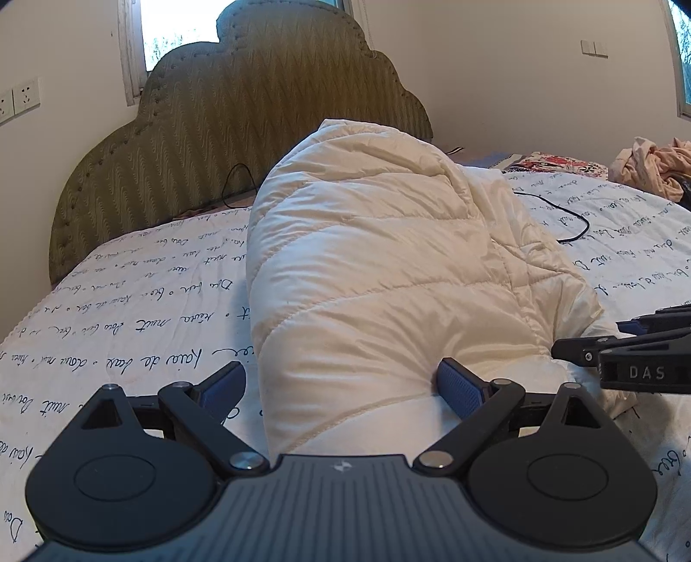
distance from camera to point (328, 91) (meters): 1.226
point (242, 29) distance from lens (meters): 0.843
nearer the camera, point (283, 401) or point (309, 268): point (283, 401)
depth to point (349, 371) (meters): 0.127
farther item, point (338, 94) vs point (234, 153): point (338, 94)
